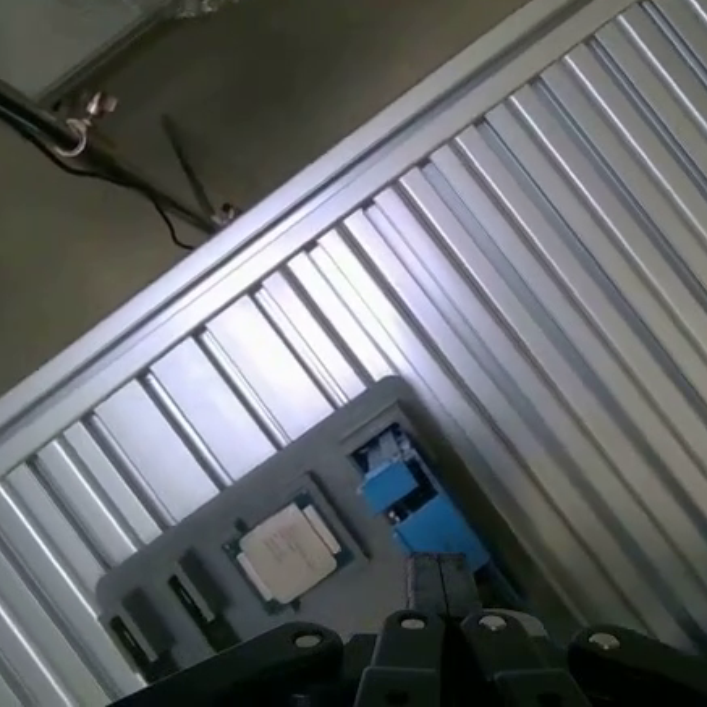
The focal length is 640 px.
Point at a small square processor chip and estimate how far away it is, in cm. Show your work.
Location: (288, 547)
Endpoints: (251, 580), (327, 526)
Size in pixels = √((327 − 251)² + (580 − 526)²) = 93 px
Physical size ≈ 4.9 cm
Depth = focal length × physical size ÷ size in pixels = 640 × 4.9 ÷ 93 = 33.7 cm
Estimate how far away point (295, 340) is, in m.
0.359
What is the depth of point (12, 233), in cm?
120.9
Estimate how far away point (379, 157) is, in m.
0.367
